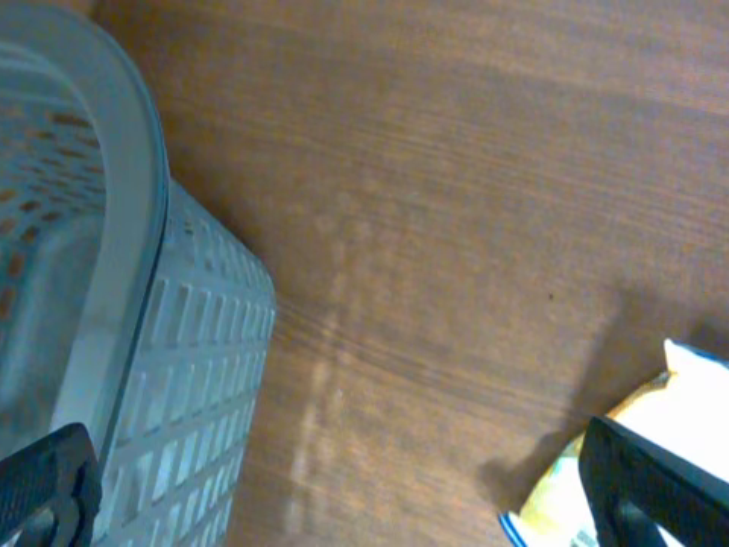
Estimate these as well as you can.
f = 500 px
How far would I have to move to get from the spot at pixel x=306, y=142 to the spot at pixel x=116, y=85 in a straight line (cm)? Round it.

31 cm

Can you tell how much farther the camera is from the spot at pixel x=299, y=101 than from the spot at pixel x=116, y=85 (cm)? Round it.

31 cm

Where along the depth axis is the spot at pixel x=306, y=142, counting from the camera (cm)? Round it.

44 cm

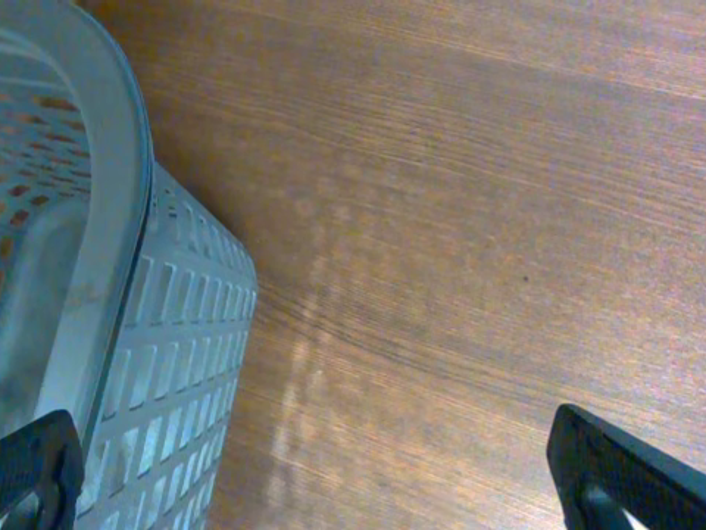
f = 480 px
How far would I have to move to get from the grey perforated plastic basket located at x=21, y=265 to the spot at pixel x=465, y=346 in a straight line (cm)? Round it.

40 cm

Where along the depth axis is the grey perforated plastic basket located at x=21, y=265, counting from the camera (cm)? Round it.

42 cm

